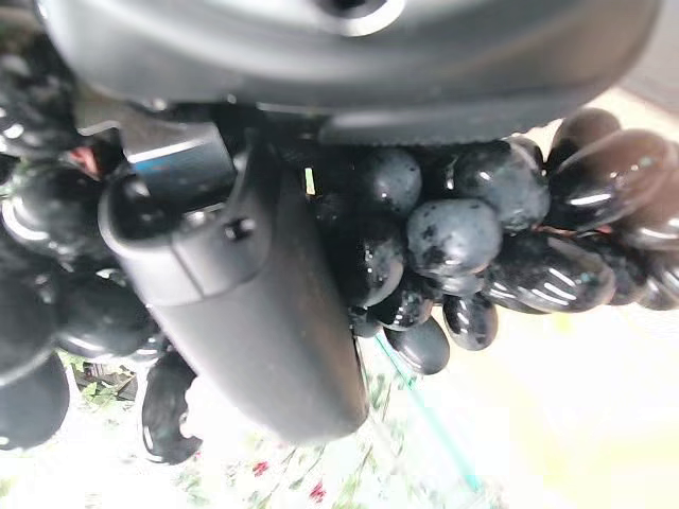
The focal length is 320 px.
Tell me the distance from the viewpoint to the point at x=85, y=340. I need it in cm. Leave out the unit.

8.0

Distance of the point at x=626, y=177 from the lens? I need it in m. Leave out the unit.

0.076

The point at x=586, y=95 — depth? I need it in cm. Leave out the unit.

4.9

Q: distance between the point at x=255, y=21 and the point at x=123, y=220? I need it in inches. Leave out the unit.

1.6

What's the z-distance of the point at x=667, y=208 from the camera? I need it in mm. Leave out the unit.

77

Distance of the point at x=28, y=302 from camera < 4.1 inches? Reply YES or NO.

YES

